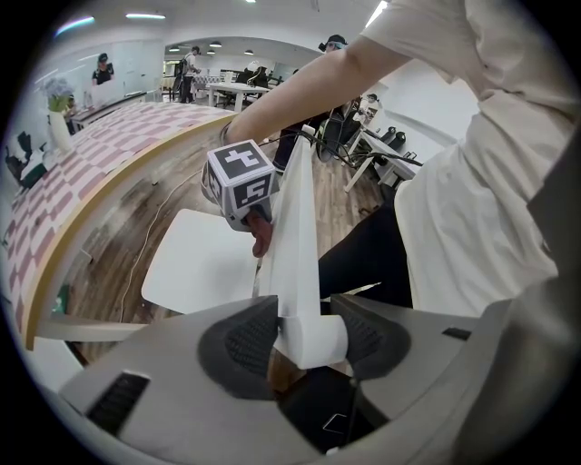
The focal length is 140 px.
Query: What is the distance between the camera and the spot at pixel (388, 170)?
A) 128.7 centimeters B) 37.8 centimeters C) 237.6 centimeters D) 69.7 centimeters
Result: C)
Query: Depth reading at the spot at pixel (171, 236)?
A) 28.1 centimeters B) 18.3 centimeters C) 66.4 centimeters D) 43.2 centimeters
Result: D)
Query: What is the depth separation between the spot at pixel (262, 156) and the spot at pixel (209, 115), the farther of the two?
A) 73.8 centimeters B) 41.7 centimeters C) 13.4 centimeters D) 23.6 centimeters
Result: D)
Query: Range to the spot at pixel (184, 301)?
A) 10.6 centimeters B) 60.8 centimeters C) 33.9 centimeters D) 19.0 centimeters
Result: C)
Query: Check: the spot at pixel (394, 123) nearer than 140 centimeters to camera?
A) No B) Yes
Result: A)
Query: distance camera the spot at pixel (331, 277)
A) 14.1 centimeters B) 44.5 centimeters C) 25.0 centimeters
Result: B)
